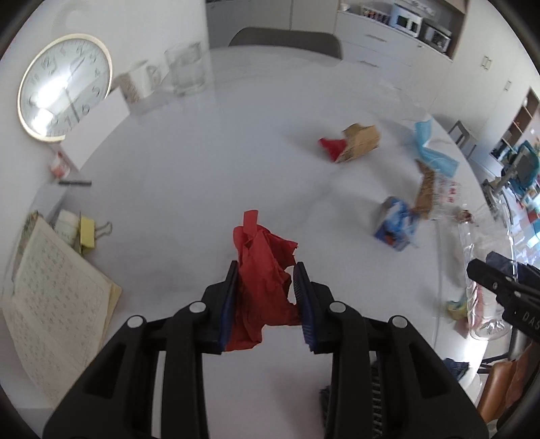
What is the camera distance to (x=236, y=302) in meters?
0.10

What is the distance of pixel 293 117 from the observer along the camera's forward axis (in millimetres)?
348

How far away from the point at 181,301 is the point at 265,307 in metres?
0.15

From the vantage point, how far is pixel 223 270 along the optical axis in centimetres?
21.8

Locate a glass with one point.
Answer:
(187, 70)

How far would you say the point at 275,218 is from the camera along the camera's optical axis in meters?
0.25

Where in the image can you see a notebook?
(57, 304)

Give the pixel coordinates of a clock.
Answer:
(64, 87)

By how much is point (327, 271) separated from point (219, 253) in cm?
12.3

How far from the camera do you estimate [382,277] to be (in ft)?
0.71

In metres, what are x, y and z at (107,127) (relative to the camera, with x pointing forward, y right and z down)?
(0.318, -0.343, -0.201)

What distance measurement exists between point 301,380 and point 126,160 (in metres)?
0.41

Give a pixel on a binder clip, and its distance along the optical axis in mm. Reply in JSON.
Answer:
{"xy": [91, 233], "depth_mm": 216}

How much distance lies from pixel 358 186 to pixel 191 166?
9.64 inches

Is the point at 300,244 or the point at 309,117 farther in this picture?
the point at 309,117

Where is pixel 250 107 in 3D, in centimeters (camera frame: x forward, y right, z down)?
(36.2, -3.1, -22.0)

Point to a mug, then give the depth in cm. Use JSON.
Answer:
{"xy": [141, 80], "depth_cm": 35.6}

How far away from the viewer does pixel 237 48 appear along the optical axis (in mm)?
583

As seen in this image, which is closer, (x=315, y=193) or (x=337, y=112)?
(x=315, y=193)

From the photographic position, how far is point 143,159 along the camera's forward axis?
0.29 m

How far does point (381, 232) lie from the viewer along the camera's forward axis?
0.751 feet

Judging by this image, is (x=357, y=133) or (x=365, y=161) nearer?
(x=357, y=133)
